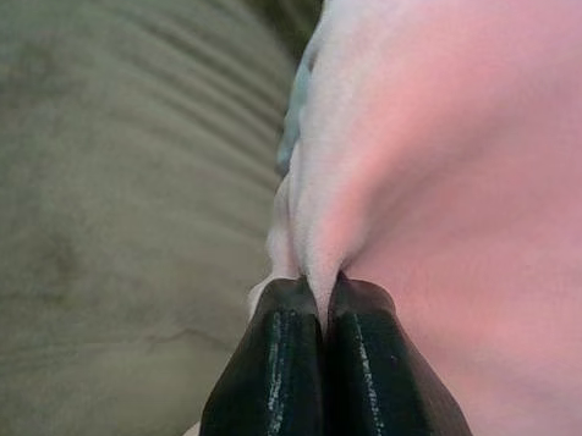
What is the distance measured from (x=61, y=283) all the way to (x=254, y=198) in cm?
18.3

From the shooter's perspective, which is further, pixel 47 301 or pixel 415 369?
pixel 47 301

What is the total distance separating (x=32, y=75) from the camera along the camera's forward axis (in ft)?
1.22

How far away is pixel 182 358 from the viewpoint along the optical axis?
0.867ft

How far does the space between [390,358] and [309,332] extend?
12mm

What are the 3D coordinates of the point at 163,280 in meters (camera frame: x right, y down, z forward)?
(-0.078, 0.039, 0.304)

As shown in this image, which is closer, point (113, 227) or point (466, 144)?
point (466, 144)

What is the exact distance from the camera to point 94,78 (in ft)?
1.29

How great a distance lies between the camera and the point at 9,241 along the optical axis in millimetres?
281

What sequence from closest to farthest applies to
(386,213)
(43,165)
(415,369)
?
(415,369), (386,213), (43,165)

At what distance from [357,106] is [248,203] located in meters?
0.31

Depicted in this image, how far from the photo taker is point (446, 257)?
110mm

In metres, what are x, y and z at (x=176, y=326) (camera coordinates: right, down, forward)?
(-0.065, 0.062, 0.281)

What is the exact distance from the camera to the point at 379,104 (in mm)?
100

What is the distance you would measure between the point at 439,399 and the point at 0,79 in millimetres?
387

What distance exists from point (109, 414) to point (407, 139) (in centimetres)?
19.2

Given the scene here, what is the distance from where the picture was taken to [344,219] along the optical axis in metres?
0.09

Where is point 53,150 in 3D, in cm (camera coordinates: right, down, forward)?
(-16.0, -4.5, 33.6)

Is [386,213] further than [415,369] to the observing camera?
Yes

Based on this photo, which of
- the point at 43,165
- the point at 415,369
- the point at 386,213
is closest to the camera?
the point at 415,369

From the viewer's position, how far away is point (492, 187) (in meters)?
0.11

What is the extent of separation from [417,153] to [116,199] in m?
0.27

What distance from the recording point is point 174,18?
0.47 meters
